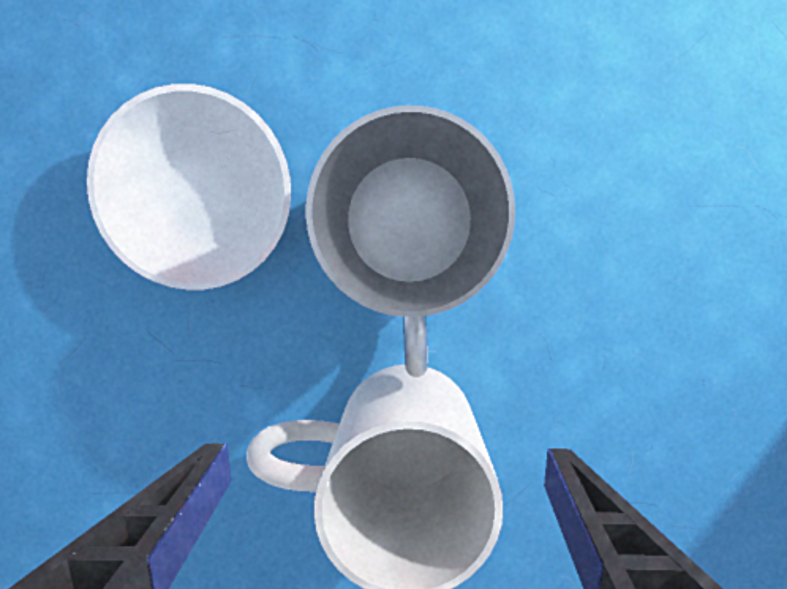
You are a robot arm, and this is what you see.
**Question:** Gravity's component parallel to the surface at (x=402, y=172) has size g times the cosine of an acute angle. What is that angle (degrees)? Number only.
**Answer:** 90

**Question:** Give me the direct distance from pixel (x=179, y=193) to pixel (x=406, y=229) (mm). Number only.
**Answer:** 118

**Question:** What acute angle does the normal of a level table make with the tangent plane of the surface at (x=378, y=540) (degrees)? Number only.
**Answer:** 0

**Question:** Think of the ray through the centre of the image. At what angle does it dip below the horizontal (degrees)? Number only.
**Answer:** 83

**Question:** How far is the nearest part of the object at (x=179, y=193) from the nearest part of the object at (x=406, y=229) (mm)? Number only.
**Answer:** 19

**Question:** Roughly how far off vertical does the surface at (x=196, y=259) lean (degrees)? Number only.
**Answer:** 43

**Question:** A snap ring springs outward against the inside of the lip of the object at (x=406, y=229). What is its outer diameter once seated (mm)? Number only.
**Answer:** 74

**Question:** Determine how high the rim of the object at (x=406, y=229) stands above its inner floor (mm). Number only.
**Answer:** 68

